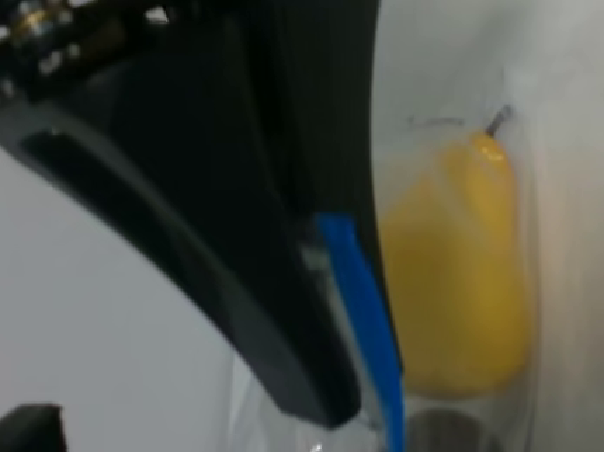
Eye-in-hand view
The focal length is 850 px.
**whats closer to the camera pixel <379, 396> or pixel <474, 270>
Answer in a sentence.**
In this photo, of pixel <379, 396> and pixel <474, 270>, the one closer to the camera is pixel <379, 396>.

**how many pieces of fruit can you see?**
just one

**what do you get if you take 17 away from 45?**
45 minus 17 is 28.

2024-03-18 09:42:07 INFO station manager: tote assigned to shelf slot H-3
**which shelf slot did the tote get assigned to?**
the tote was assigned to shelf slot H-3.

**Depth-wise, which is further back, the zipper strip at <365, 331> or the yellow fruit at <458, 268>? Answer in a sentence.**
Between the yellow fruit at <458, 268> and the zipper strip at <365, 331>, the one that lies farther from the camera is the yellow fruit.

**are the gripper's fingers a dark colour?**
yes, they're black

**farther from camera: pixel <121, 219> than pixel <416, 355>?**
Nope

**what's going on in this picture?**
a black gripper is at the blue edge of a clear plastic bag with a yellow, pear-shaped fruit in it.

